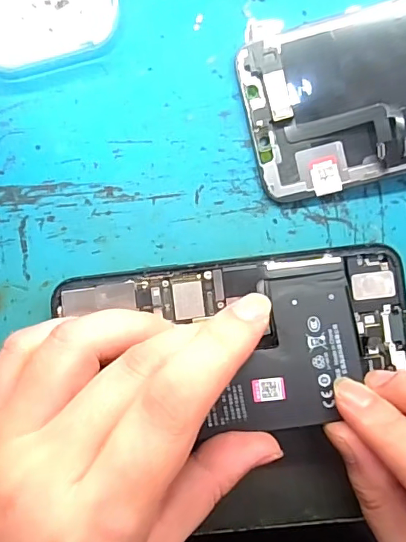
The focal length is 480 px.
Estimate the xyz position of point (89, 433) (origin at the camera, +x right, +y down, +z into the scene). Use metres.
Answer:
(-0.033, 0.047, 0.135)

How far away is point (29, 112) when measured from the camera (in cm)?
19.7

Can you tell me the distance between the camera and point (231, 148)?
20.2cm

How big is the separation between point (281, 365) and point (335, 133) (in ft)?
0.316

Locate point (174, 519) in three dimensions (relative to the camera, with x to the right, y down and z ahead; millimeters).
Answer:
(-10, 86, 164)

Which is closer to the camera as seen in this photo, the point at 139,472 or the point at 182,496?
the point at 139,472

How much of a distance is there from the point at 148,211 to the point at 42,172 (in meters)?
0.047

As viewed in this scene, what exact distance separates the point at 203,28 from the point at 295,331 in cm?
13.1

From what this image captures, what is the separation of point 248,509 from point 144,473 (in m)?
0.094

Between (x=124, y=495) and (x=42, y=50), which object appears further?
(x=42, y=50)

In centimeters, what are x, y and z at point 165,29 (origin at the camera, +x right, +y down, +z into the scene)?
(-1.6, -10.0, 20.0)

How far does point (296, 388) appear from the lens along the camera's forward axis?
189 mm

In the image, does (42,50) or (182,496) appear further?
(42,50)

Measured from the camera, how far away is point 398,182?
0.206 metres

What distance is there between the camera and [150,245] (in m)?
0.199

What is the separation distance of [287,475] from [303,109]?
154 millimetres

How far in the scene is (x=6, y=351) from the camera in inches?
6.24

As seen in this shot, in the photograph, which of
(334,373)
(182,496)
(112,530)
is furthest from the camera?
(334,373)

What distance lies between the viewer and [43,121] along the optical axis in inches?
7.75

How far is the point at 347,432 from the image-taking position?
7.07 inches

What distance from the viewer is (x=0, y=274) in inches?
7.67

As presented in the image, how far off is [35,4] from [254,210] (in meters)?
0.123

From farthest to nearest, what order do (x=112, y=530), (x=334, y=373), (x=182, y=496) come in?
(x=334, y=373) > (x=182, y=496) > (x=112, y=530)
